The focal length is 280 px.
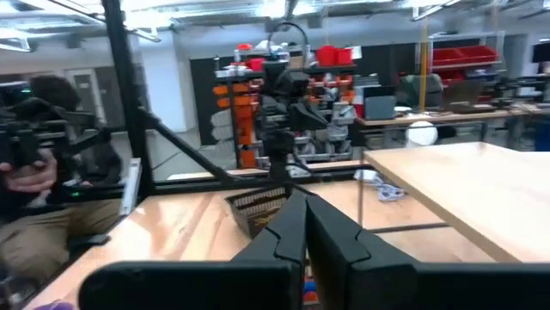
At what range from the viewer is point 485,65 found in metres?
3.374

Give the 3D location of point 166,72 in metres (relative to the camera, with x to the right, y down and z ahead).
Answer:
(-1.614, -1.231, 4.070)

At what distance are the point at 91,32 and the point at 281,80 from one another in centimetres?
425.2

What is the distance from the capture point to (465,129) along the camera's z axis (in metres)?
2.442

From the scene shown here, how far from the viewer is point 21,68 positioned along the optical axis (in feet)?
12.354

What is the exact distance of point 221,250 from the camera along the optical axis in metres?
0.468

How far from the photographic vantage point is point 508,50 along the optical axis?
3703 millimetres

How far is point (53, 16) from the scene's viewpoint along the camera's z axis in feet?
11.881

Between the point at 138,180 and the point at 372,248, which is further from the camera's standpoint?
the point at 138,180

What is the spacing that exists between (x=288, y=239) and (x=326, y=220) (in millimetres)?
17

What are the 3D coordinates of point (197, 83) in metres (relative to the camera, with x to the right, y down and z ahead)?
(-1.023, -0.953, 3.599)

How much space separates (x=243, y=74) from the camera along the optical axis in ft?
7.943

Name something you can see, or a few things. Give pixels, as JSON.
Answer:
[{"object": "seated person", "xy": [43, 173]}]

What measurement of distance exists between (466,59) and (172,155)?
12.701 feet

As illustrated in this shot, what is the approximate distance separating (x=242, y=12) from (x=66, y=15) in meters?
2.314

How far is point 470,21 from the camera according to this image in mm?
3775

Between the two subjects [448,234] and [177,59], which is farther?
[177,59]

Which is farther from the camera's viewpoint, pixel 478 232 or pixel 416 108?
pixel 416 108
